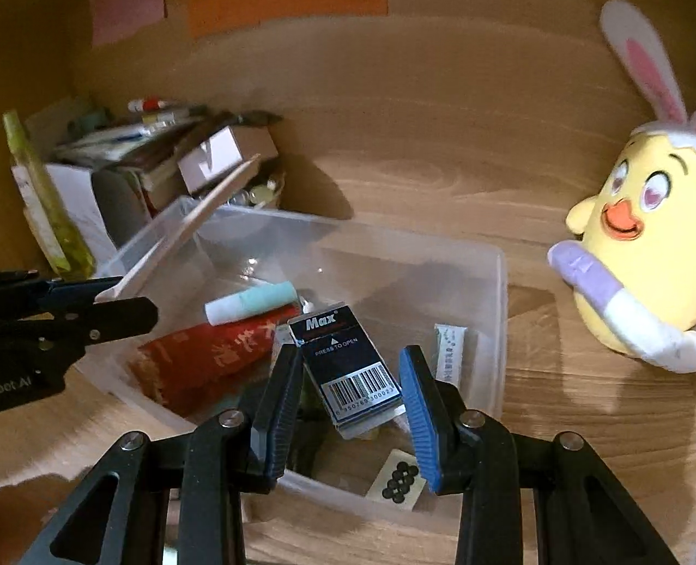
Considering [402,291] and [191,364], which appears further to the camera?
[402,291]

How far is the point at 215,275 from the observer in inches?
11.77

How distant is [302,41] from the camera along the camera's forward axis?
24.4 centimetres

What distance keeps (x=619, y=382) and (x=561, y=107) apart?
230mm

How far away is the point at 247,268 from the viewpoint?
0.287 metres

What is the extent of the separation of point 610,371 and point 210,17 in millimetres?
480

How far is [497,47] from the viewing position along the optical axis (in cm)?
20.3

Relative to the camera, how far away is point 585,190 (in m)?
0.256

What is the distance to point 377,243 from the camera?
8.67 inches

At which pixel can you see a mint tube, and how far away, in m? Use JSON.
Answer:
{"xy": [251, 301], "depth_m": 0.248}

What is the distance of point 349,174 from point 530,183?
17.9 cm

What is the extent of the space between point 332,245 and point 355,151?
0.413ft

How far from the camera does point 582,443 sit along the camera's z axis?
62 millimetres

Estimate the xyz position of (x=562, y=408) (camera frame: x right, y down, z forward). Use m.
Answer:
(0.146, 0.087, 0.185)

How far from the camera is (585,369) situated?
0.203 meters

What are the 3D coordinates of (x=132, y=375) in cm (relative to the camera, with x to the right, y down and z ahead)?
(-15.3, 6.7, 19.8)

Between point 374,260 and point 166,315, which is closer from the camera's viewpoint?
point 374,260

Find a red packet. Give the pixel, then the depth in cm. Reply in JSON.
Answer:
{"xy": [207, 353], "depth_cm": 21.4}

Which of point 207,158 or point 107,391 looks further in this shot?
point 207,158
